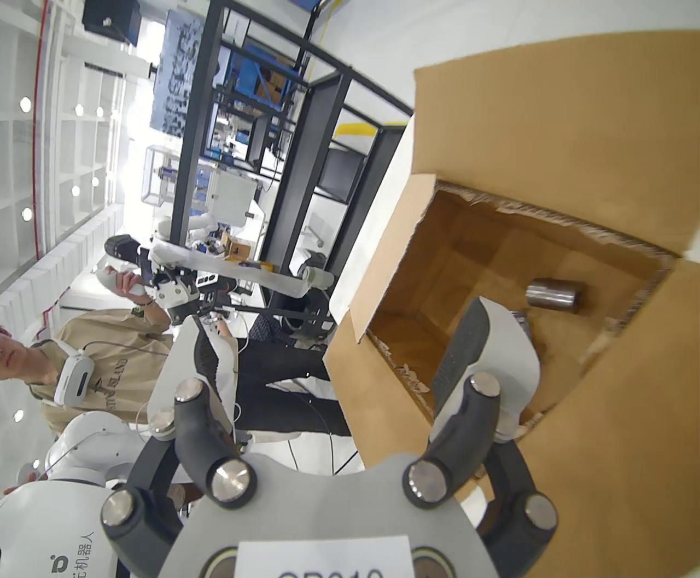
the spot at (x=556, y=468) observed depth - 178 millimetres
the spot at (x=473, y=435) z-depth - 66 millimetres
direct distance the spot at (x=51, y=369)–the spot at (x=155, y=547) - 1133 millimetres
